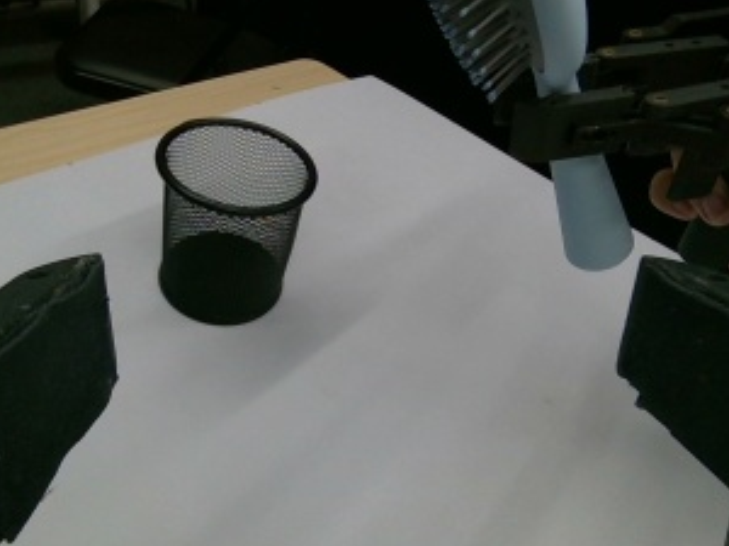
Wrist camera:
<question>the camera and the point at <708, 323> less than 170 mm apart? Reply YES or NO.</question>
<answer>YES.</answer>
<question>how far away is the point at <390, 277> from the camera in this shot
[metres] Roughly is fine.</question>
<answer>Looks like 0.41 m.</answer>
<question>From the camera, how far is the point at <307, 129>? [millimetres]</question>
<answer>I'd say 528 mm.</answer>
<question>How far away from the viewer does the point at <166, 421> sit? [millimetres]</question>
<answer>The point at <166, 421> sits about 275 mm away.</answer>
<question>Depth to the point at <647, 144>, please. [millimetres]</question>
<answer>It's roughly 183 mm from the lens.</answer>
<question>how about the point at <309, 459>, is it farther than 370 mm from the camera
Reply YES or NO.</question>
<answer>NO.</answer>
